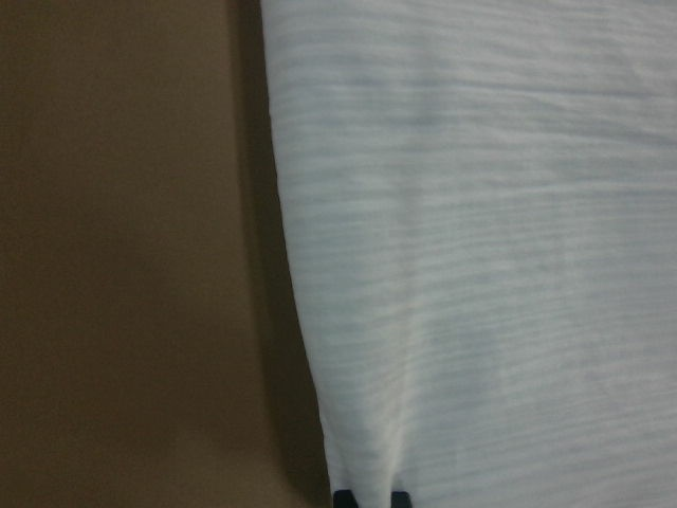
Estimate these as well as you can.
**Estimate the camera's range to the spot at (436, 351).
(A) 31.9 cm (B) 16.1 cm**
B

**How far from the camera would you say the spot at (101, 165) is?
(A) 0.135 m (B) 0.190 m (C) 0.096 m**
A

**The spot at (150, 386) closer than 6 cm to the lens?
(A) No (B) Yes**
A

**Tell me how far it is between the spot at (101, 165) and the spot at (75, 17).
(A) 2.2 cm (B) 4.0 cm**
B

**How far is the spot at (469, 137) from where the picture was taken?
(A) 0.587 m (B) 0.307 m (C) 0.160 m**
C

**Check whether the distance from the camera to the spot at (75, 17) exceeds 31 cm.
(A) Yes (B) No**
B

